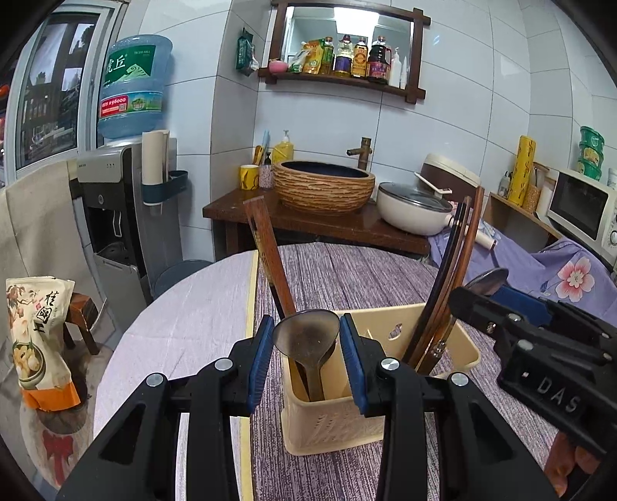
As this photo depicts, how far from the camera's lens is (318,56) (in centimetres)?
74.6

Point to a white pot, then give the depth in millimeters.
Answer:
[415,207], 669 millimeters

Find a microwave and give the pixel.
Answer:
[582,207]

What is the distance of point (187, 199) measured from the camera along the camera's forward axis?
828mm

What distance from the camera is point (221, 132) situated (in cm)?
75.8

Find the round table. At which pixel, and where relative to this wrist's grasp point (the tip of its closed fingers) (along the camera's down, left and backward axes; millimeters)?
(185, 308), offset (45, 201, -215)

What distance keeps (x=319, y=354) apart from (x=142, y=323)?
32.6 centimetres

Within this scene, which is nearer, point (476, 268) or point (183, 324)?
point (183, 324)

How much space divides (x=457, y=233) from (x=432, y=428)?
0.235 metres

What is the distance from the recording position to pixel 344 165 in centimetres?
106.1

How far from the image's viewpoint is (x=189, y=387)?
0.066m

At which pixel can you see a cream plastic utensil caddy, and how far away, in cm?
(338, 423), 13.1 cm

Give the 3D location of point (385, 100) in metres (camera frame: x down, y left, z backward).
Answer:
(-0.737, -0.355, -0.875)

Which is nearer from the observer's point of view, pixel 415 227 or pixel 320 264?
pixel 320 264

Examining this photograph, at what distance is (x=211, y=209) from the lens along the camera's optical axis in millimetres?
765

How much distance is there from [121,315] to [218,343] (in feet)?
3.012

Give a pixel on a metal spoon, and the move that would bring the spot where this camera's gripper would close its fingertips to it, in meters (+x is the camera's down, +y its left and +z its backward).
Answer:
(305,339), offset (0.007, 0.001, 0.014)

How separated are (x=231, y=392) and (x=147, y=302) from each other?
0.906m

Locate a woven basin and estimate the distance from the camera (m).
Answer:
(323, 184), 0.702 m

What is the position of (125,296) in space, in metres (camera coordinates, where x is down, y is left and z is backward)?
(0.151, 0.741, -0.743)

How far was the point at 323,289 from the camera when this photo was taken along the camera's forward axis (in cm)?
44.2

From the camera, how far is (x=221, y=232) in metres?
0.931
